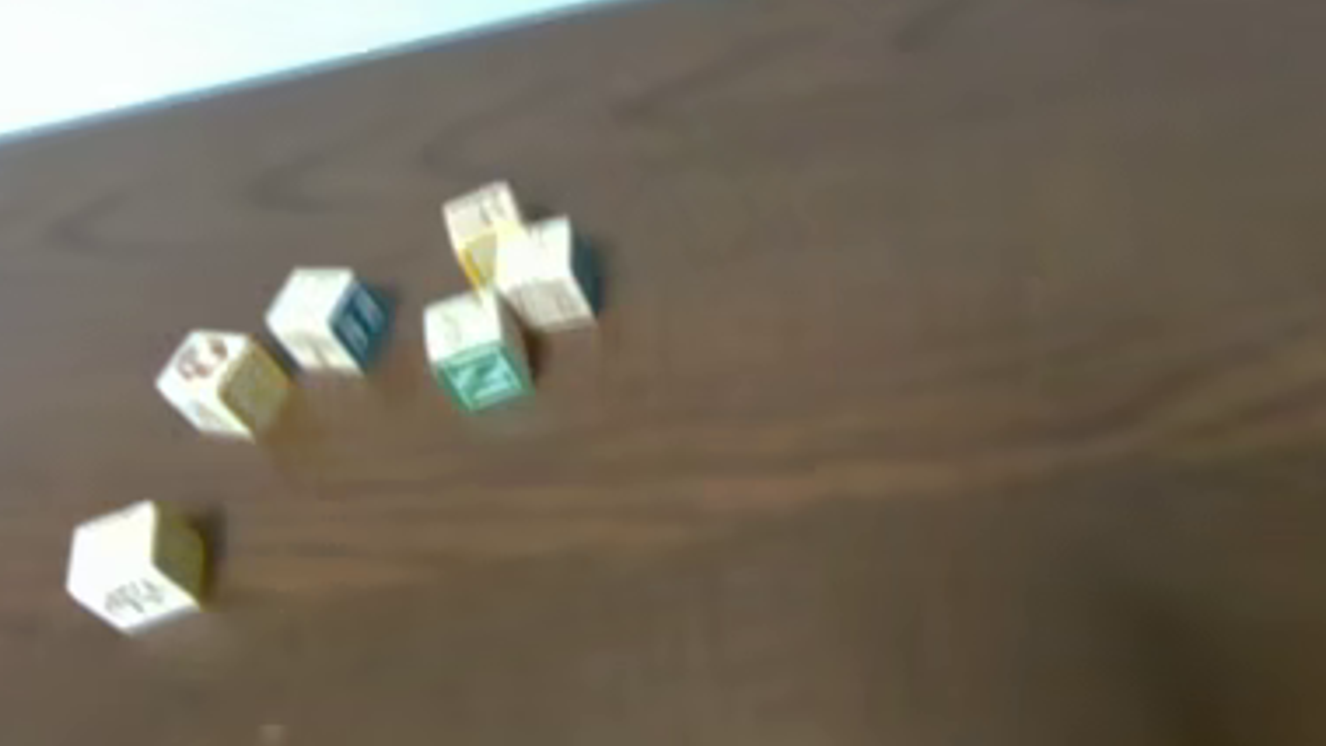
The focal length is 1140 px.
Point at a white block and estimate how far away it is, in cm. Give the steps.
Pixel: (134, 548)
Edges: (116, 514), (155, 623)
Size in the image = √((155 - 116)² + (623 - 514)²) = 116 px
Real size ≈ 4.1 cm
Distance = focal length · real size / size in the image = 1140 · 4.1 / 116 = 40.3 cm
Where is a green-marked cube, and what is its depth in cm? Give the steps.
Pixel: (477, 351)
Edges: (458, 298), (494, 405)
Size in the image = √((494 - 458)² + (405 - 298)²) = 113 px
Real size ≈ 4.3 cm
Distance = focal length · real size / size in the image = 1140 · 4.3 / 113 = 43.4 cm
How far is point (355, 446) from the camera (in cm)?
44.7
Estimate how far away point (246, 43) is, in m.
0.61
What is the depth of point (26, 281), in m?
0.56
